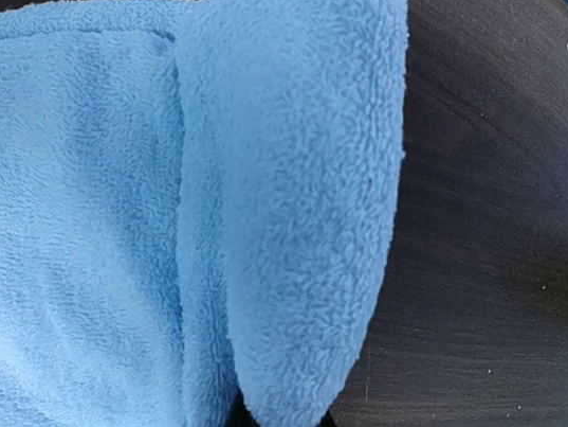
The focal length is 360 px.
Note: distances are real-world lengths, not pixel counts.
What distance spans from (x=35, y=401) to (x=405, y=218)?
0.518ft

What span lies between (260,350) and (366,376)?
0.090 m

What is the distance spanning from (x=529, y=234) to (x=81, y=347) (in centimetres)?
21.2

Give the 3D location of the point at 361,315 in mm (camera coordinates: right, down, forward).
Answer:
(17, 22, 76)

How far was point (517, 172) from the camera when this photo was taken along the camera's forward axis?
0.159 metres

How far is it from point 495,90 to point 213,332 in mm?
167

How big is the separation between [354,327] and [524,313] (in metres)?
0.158

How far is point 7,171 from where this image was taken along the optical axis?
0.291 feet

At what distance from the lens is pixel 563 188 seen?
17.3 cm

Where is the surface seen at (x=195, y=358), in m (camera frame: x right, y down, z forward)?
(-0.027, 0.044, 0.100)

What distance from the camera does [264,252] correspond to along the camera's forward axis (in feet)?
0.253

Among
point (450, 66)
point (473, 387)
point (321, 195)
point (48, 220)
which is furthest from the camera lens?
point (473, 387)

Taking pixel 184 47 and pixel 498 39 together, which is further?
pixel 498 39

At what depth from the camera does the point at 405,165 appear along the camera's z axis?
139mm

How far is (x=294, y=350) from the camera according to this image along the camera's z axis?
71 mm

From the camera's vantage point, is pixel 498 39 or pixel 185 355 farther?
pixel 498 39

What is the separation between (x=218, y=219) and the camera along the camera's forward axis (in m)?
0.094

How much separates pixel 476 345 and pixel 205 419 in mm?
139

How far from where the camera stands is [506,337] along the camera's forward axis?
0.167 meters

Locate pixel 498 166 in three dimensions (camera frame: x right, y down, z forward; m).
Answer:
(0.106, -0.022, 0.154)

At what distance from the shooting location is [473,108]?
0.484 feet

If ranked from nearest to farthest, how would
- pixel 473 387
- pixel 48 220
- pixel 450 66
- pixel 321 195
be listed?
pixel 321 195
pixel 48 220
pixel 450 66
pixel 473 387

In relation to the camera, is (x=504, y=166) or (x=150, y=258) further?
(x=504, y=166)
